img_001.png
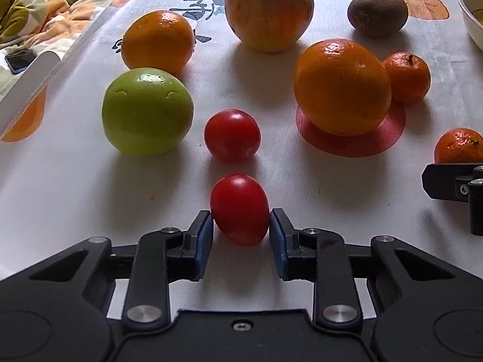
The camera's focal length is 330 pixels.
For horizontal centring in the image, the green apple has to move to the right.
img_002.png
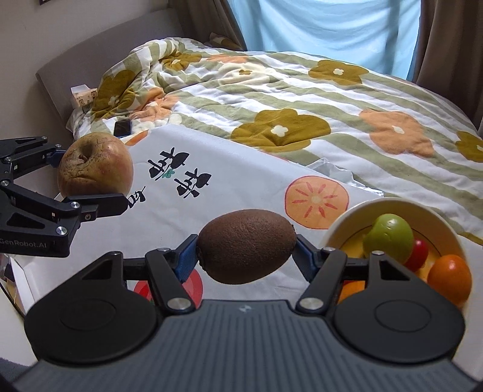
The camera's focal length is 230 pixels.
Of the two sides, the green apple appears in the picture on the right.
